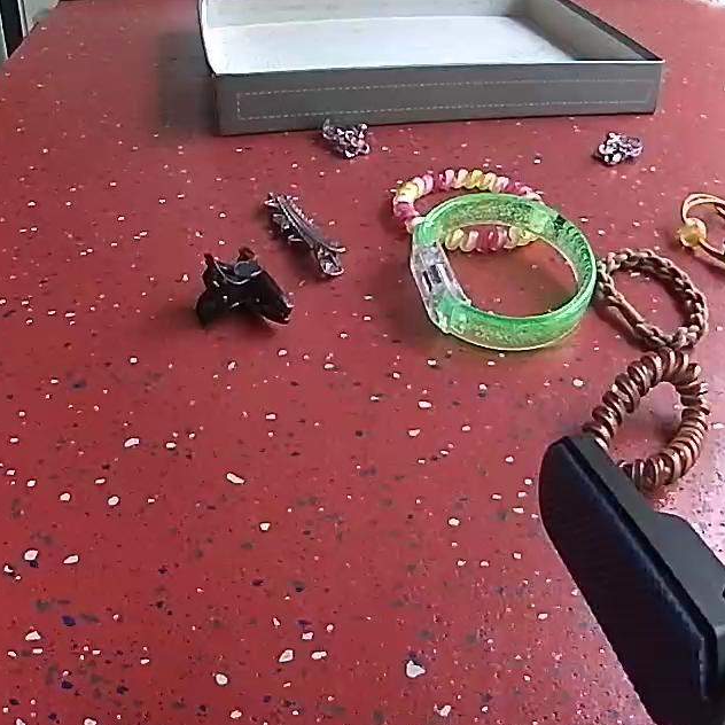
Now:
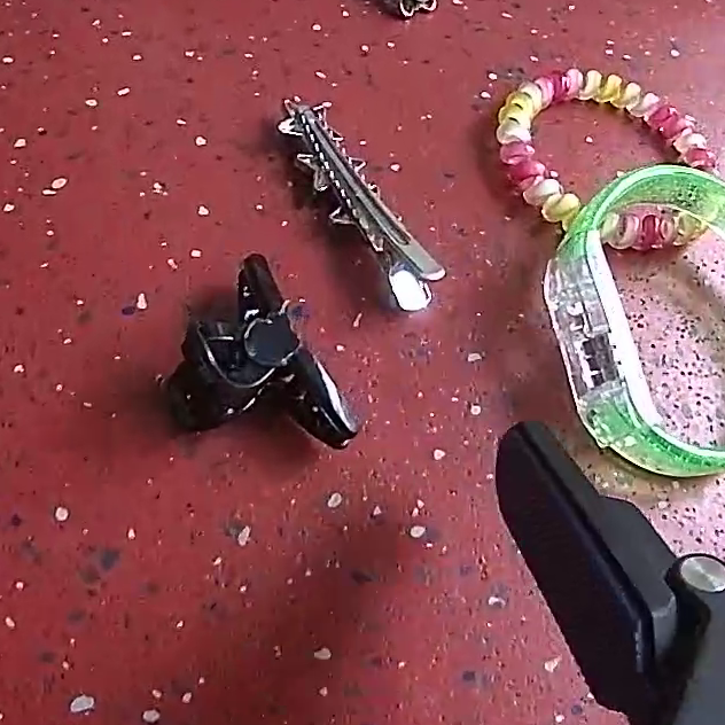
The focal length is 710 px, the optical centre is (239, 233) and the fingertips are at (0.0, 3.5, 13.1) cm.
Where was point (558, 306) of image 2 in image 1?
[416, 269]
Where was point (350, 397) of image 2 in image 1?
[294, 312]
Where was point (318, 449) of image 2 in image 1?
[273, 327]
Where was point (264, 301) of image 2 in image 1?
[247, 257]
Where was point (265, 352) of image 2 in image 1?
[244, 274]
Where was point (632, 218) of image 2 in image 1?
[472, 231]
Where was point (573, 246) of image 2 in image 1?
[423, 238]
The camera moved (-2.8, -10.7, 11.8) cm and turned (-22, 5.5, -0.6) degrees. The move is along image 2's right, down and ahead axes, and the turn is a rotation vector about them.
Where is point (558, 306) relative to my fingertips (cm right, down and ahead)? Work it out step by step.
Same point in image 1: (416, 269)
Lens distortion: noticeable, but triangulation still works here
Without the rotation = (416, 269) rotated by (22, -5.5, 0.6) degrees = (353, -9)
Disparity in y = -9 - 306 = -315 px
Pixels from centre = -9 - 233 = -242 px
Depth = (focal length · move down - pixels from centre · move ahead) / disparity = (710 · (-10.7) - (-242) · 11.8) / (-315) = (-7597 - (-2855.6)) / (-315) = -4741.4 / (-315) = 15.1 cm
Right of the camera ≈ 7.3 cm
Down from the camera ≈ 1.7 cm
Offset = (right, down, depth) - fingertips = (7.3, 1.7, 15.1) - (0.0, 3.5, 13.1) = (7.3, -1.8, 2.0) cm
Between the fingers? no
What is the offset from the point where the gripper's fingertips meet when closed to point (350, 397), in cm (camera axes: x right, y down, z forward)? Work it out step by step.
Same point in image 1: (294, 312)
Lens distortion: small
Without the rotation = (294, 312) rotated by (22, -5.5, 0.6) degrees = (226, 34)
Disparity in y = 34 - 397 = -363 px
Pixels from centre = 34 - 233 = -199 px
Depth = (focal length · move down - pixels from centre · move ahead) / disparity = (710 · (-10.7) - (-199) · 11.8) / (-363) = (-7597 - (-2348.2)) / (-363) = -5248.8 / (-363) = 14.5 cm
Right of the camera ≈ 2.3 cm
Down from the camera ≈ 3.5 cm
Offset = (right, down, depth) - fingertips = (2.3, 3.5, 14.5) - (0.0, 3.5, 13.1) = (2.3, 0.0, 1.4) cm
Between the fingers? maybe
